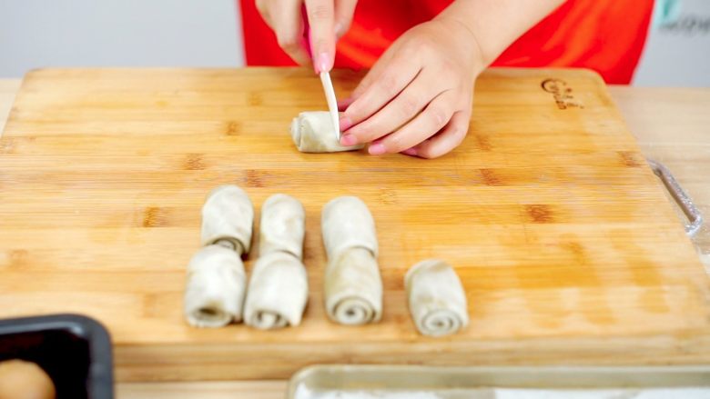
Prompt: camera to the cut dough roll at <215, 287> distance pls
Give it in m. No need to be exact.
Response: approx. 0.68 m

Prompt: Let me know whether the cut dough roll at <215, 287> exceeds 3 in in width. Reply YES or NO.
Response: NO

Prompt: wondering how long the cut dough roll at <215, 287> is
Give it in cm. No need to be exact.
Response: approx. 5 cm

